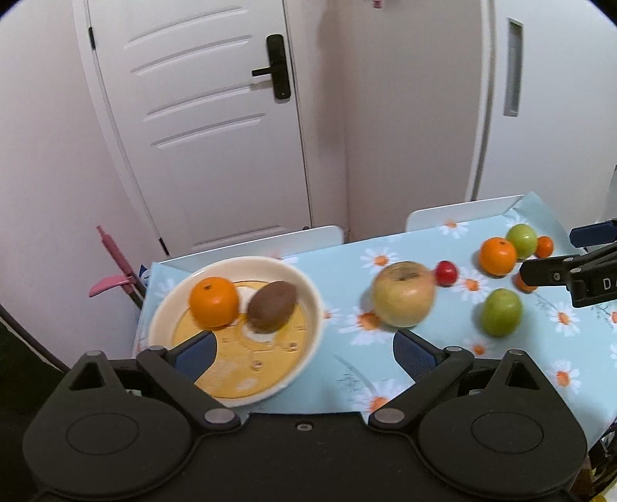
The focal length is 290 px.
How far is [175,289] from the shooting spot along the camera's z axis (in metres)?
0.347

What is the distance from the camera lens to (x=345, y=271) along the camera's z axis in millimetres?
388

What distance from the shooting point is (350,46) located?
0.801m

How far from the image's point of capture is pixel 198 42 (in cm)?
79.1

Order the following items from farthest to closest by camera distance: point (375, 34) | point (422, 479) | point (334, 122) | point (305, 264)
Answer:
point (334, 122) → point (375, 34) → point (305, 264) → point (422, 479)

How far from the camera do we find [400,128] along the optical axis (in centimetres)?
69.3

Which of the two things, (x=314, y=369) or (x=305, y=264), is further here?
(x=305, y=264)

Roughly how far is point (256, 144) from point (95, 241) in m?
0.763

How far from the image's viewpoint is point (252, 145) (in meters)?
1.136

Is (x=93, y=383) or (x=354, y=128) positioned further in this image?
(x=354, y=128)

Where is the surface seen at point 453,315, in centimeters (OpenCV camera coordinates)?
(18.1, 5.8, 31.5)

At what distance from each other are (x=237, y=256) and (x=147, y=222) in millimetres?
1104

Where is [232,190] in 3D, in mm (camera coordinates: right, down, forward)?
(-333, -352, 1256)

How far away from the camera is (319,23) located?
0.822 m

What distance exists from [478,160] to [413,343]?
519mm

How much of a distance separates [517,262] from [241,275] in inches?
16.48

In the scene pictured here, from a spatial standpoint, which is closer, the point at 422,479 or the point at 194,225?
the point at 422,479

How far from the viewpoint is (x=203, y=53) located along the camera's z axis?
0.829m

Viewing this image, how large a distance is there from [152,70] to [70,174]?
513 millimetres

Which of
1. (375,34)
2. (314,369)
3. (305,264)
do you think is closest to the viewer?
(314,369)

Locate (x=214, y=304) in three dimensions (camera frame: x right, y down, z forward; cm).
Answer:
(-10.0, 4.1, 30.6)

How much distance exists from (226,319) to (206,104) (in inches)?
39.95

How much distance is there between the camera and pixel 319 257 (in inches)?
16.12
